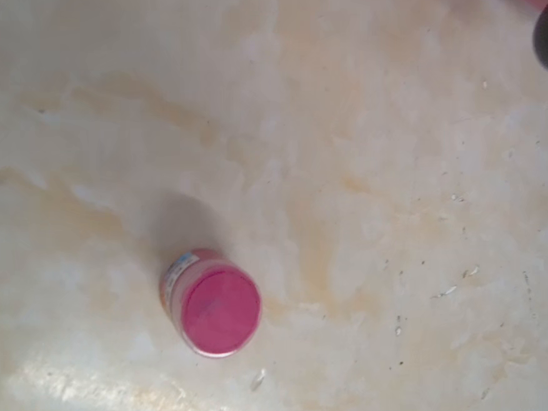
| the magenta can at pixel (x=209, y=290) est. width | 4.0cm. |
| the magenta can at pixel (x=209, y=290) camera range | 15.1cm. |
